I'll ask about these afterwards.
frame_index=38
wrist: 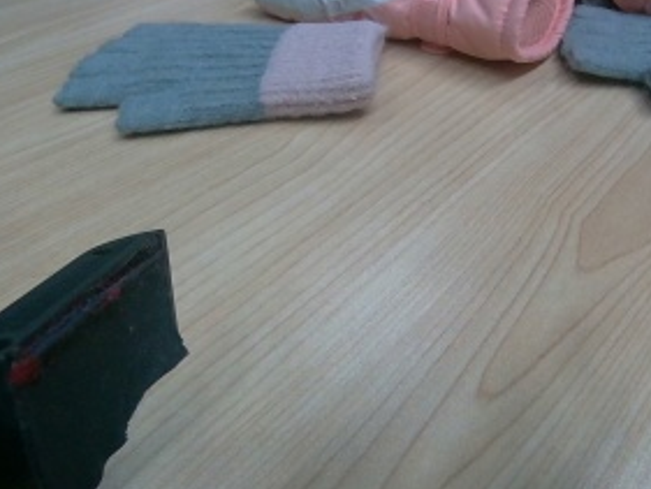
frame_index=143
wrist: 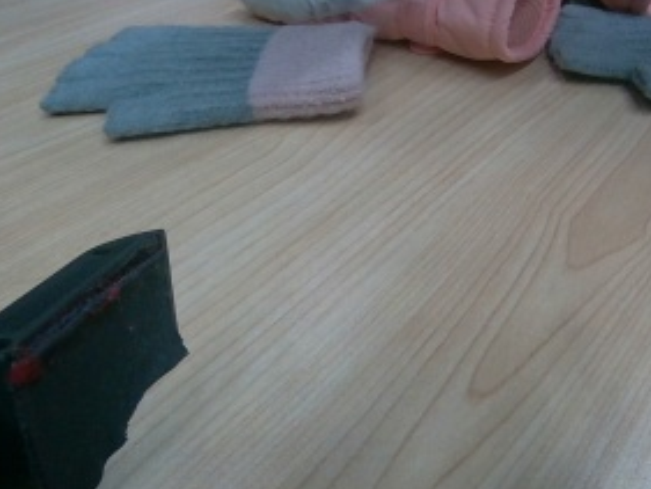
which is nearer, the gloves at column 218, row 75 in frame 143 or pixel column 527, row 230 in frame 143 pixel column 527, row 230 in frame 143
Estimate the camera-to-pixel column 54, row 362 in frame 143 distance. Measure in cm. 6.6
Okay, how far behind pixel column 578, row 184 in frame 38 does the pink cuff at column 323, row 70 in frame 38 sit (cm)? 4.6
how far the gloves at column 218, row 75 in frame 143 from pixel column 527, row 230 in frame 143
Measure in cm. 16.2
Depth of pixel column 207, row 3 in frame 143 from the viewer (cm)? 35.4
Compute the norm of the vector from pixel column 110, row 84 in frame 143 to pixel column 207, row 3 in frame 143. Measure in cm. 13.5
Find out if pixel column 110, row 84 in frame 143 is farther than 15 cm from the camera yes
